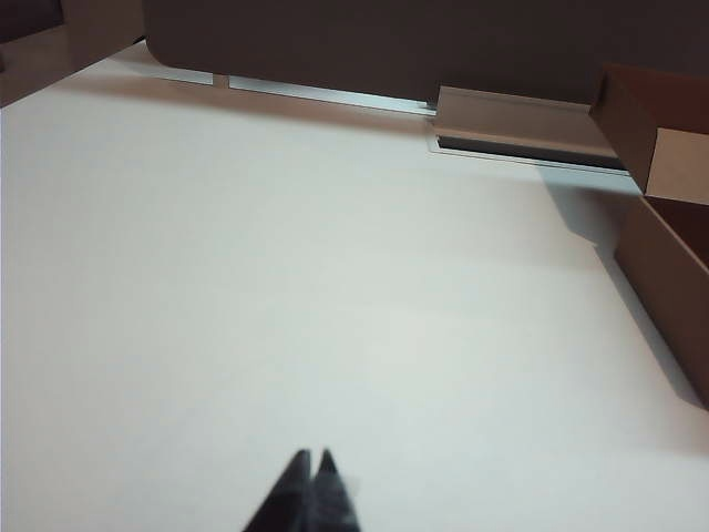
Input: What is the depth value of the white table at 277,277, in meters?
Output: 0.383 meters
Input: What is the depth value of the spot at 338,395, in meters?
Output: 0.294 meters
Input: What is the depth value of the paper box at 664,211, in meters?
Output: 0.439 meters
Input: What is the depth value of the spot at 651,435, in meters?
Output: 0.295 meters
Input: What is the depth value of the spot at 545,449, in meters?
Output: 0.278 meters
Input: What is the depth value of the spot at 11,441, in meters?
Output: 0.246 meters
